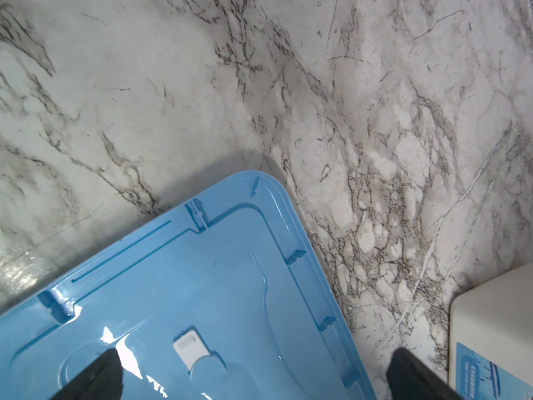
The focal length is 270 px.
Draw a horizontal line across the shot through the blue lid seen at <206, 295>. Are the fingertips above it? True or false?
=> False.
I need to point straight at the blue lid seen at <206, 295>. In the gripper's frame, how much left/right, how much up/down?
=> 3.5cm to the left; 6.5cm down.
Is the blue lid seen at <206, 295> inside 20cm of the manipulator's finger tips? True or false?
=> True.
